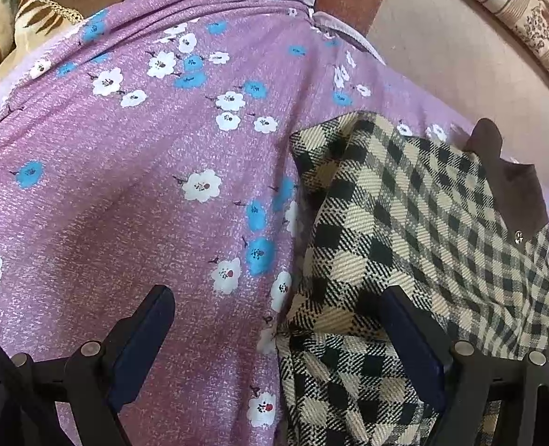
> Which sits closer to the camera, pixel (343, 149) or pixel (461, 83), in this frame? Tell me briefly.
Comparing pixel (343, 149) and pixel (461, 83), the smaller distance from the camera belongs to pixel (343, 149).
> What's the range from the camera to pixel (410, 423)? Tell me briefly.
Looking through the camera, pixel (410, 423) is about 110mm away.
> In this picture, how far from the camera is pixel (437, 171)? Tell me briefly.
The depth of pixel (437, 171) is 232mm.
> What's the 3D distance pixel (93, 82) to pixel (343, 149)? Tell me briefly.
The distance of pixel (93, 82) from pixel (343, 149) is about 197mm.
